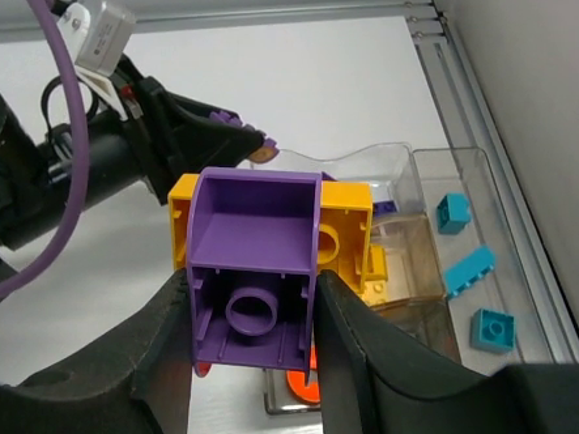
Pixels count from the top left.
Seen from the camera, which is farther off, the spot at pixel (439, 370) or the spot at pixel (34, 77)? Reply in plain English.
Between the spot at pixel (439, 370) and the spot at pixel (34, 77), the more distant from the lens is the spot at pixel (34, 77).
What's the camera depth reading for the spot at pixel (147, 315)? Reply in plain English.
Relative to the camera, the spot at pixel (147, 315) sits at a depth of 10.4 cm.
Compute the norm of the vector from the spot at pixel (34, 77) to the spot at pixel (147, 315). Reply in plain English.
The real-world distance between the spot at pixel (34, 77) and the spot at pixel (147, 315) is approximately 60.3 cm.
